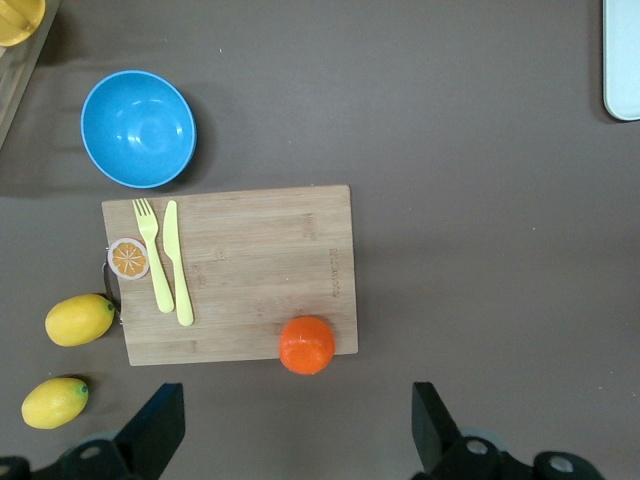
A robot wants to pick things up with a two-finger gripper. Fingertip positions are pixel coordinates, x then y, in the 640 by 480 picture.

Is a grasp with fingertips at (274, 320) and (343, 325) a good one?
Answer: No

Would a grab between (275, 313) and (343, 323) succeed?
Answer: No

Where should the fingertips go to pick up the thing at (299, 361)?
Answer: [[273, 341], [341, 345]]

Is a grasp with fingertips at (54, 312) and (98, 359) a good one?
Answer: No

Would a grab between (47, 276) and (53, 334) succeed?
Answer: No

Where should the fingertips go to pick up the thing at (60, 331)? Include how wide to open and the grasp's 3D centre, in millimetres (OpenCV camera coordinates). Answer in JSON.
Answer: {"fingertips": [[63, 291], [104, 342]], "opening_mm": 88, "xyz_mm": [-326, 99, 525]}

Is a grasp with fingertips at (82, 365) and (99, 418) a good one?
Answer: No

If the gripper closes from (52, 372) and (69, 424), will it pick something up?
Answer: Yes

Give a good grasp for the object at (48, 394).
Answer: [[36, 377], [83, 420]]

